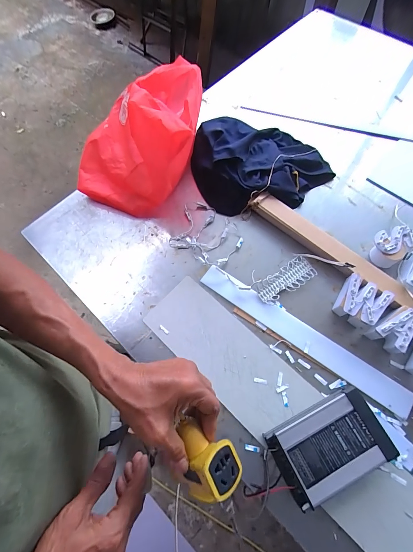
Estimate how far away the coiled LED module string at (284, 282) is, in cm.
57.5
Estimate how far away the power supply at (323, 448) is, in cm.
44.8
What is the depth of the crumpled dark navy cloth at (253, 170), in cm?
66.0
